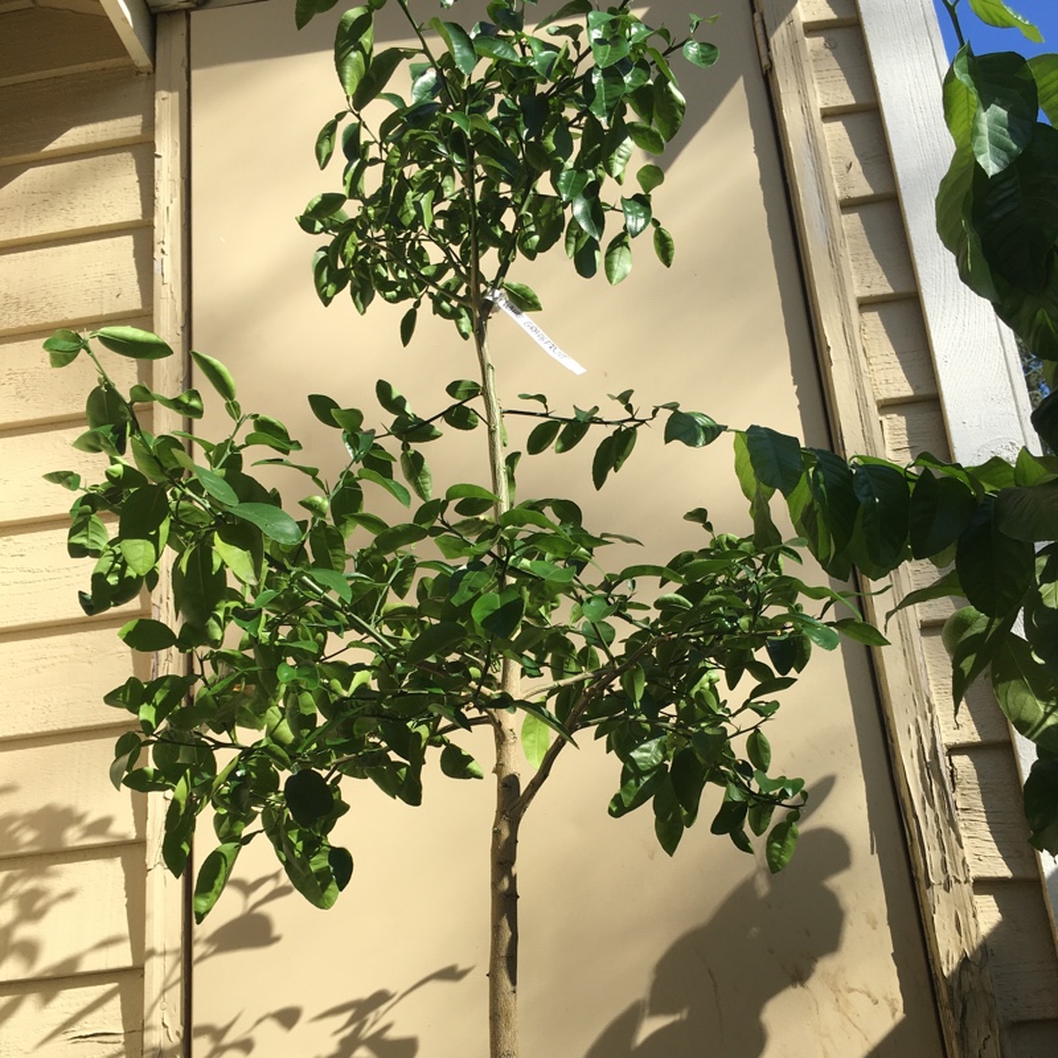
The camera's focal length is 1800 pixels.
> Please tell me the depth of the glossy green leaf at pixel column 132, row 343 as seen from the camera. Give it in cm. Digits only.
170.2
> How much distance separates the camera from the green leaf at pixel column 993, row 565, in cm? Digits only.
154.7
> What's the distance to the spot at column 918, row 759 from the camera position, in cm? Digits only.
248.9
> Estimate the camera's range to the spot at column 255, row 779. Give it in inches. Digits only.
72.6
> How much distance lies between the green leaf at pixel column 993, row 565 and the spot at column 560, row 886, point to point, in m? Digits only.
1.128
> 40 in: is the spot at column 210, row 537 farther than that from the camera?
yes
